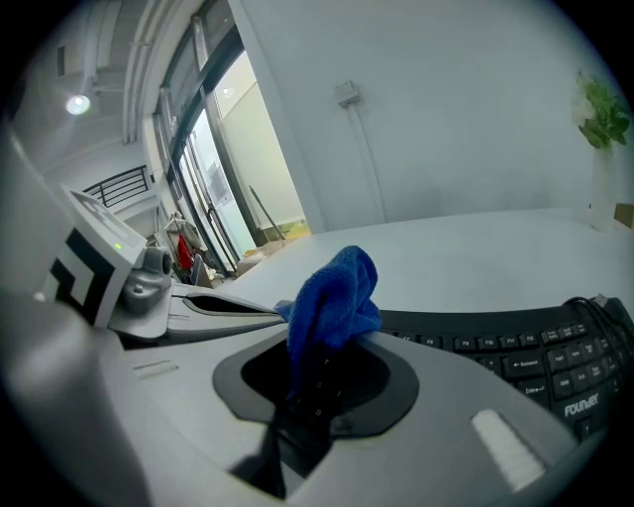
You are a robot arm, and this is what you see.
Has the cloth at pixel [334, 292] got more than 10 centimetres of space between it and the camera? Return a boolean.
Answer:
false
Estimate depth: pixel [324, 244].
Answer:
46.3 centimetres, roughly.
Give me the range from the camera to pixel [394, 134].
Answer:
Looks like 40.8 centimetres.
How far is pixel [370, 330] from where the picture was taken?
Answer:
I'd estimate 8.8 centimetres.
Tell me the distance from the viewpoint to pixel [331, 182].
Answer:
It's roughly 60.0 centimetres from the lens.
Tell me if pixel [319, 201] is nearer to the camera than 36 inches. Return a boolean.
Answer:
true
